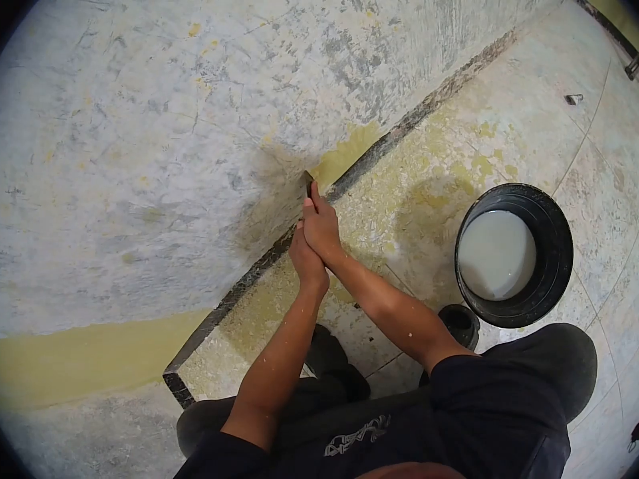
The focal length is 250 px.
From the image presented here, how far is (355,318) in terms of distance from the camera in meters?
0.62

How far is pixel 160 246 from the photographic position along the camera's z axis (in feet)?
1.11

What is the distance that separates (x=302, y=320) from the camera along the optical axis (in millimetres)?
382

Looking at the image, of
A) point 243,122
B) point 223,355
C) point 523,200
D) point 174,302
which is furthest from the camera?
point 223,355

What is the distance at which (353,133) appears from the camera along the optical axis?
44.4 cm

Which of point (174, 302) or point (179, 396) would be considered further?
point (179, 396)

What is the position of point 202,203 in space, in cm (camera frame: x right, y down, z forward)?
(-17.8, -5.4, 33.9)

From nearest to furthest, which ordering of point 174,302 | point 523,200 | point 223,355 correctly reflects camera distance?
point 523,200 < point 174,302 < point 223,355

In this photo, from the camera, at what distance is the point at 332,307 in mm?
651

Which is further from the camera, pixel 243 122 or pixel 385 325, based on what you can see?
pixel 385 325

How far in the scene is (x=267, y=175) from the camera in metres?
0.39

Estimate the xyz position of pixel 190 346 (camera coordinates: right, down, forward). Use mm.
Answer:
(-518, 424, 814)

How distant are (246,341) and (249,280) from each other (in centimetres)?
24.0

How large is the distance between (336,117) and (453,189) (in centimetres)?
36.4

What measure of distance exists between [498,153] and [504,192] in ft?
0.93

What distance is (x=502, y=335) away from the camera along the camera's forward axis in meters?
0.47

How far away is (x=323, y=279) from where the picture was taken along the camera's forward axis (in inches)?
16.28

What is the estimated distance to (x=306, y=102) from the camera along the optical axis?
0.31 m

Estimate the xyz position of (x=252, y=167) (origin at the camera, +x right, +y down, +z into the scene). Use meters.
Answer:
(-0.103, -0.109, 0.353)

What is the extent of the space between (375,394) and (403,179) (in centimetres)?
59.5

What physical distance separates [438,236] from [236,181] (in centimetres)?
47.4

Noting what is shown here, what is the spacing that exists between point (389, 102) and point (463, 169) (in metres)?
0.28
